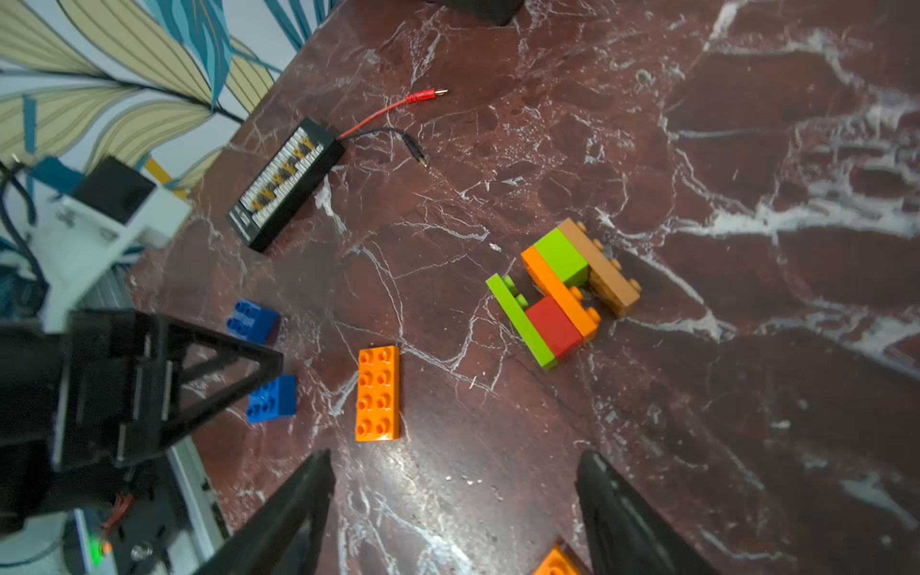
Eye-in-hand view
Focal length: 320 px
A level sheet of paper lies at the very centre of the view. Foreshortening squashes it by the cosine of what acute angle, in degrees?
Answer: About 26°.
